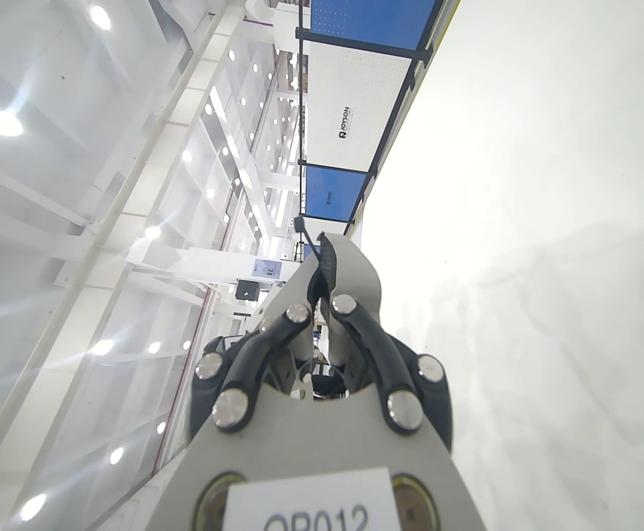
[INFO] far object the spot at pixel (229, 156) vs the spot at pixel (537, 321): The spot at pixel (229, 156)
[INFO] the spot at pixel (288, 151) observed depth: 7.26 m
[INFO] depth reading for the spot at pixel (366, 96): 2.16 m
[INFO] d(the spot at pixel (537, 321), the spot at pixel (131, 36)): 7.33 m
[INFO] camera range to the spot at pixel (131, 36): 4.45 m
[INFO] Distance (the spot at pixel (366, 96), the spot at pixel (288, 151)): 5.61 m
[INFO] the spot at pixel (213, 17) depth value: 6.02 m
